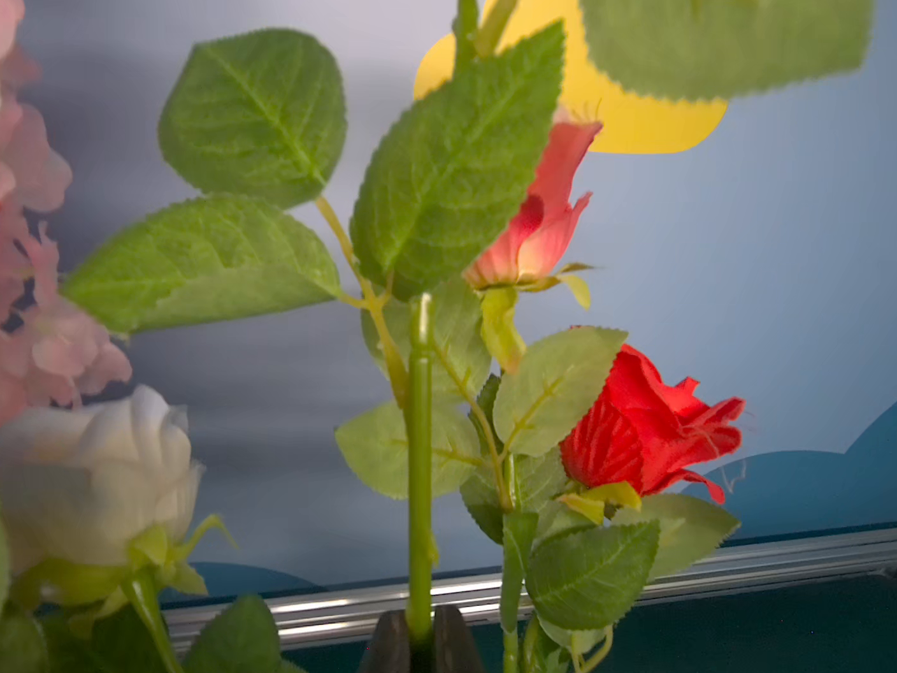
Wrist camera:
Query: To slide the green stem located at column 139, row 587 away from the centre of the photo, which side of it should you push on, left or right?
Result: right
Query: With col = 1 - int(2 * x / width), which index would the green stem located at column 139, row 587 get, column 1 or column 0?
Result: column 1
